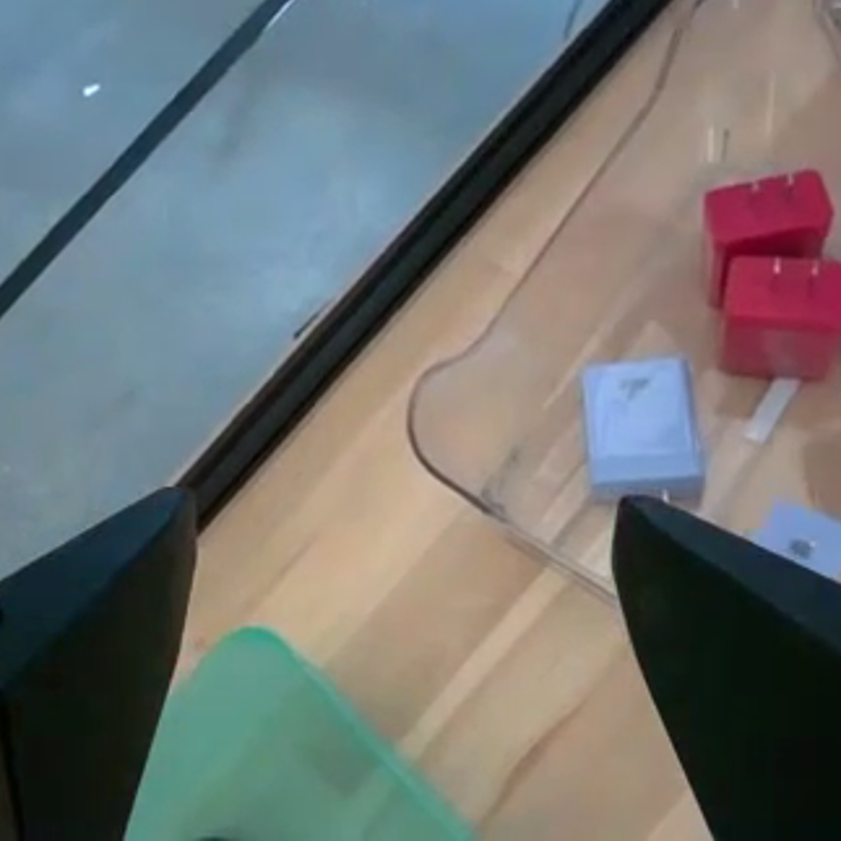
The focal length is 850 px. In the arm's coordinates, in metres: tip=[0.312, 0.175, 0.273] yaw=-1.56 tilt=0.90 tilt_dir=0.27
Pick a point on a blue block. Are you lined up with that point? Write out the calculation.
Blue block: at (647, 462)
Going straight down, the gripper lands at: (563, 748)
Offset right in the image: about 0.050 m
Offset up in the image: about 0.104 m
Image right, in the arm's axes = (cos(yaw), sin(yaw)) = (cos(-1.56), sin(-1.56)) = (0.011, -1.000)
Image up, in the arm's axes = (-sin(yaw), cos(yaw)) = (1.000, 0.011)
Move = offset right * image right + offset up * image up = 0.050 * (0.011, -1.000) + 0.104 * (1.000, 0.011) = (0.105, -0.049) m
New position = tip + move = (0.312, 0.175) + (0.105, -0.049) = (0.417, 0.126) m
Length of the move = sqrt(0.105^2 + (-0.049)^2) = 0.116 m
Lined up (within 0.02 m)? 0.116 >= 0.02, so no
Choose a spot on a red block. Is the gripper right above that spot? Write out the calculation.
Red block: at (792, 295)
Going straight down, the gripper lands at: (563, 748)
Offset right in the image: about 0.114 m
Offset up in the image: about 0.155 m
Image right, in the arm's axes = (cos(yaw), sin(yaw)) = (cos(-1.56), sin(-1.56)) = (0.011, -1.000)
Image up, in the arm's axes = (-sin(yaw), cos(yaw)) = (1.000, 0.011)
Move = offset right * image right + offset up * image up = 0.114 * (0.011, -1.000) + 0.155 * (1.000, 0.011) = (0.156, -0.112) m
New position = tip + move = (0.312, 0.175) + (0.156, -0.112) = (0.468, 0.063) m
Length of the move = sqrt(0.156^2 + (-0.112)^2) = 0.192 m
Lined up (within 0.02 m)? 0.192 >= 0.02, so no
